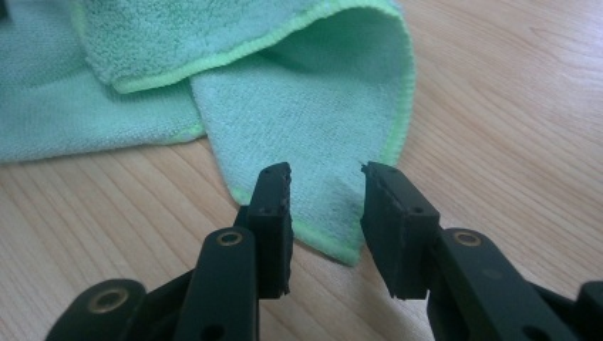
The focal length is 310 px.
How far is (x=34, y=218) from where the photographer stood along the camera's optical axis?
5.33 inches

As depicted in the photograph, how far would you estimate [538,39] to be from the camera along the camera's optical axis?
15.0 centimetres

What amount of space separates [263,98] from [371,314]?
9.3cm

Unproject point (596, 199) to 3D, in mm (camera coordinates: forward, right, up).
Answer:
(116, 111, -11)

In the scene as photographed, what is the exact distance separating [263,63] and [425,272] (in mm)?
109

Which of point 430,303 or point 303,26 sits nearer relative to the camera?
point 430,303

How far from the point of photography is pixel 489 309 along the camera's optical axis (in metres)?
0.050

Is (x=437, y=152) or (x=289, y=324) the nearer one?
(x=289, y=324)

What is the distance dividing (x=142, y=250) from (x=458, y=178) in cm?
13.1

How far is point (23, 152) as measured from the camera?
144 mm

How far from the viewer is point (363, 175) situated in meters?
0.109

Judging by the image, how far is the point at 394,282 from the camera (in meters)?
0.075

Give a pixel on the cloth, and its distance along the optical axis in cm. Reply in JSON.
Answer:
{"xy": [320, 128], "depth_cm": 12.3}

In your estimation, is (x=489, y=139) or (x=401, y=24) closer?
(x=401, y=24)

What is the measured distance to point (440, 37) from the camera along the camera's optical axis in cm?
15.7

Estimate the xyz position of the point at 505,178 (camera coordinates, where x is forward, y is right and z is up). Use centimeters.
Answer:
(12.2, 8.2, -0.3)

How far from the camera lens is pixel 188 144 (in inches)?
5.66
